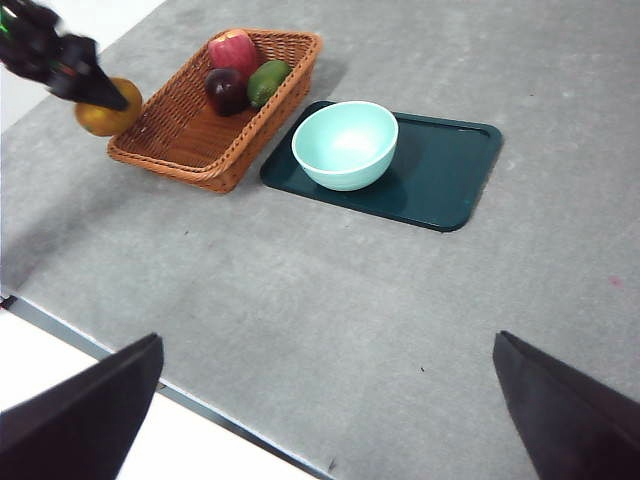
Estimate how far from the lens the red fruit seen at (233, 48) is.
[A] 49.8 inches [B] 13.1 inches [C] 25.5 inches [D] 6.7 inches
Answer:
C
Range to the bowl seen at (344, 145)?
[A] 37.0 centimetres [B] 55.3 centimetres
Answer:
B
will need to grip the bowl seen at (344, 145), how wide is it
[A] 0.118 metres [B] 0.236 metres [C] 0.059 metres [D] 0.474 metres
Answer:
A
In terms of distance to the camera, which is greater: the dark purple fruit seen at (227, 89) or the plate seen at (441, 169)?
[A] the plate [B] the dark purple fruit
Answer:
B
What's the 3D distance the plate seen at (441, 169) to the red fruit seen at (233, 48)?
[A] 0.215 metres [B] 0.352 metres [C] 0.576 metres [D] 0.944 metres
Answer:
B
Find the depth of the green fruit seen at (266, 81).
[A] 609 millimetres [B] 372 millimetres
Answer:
A
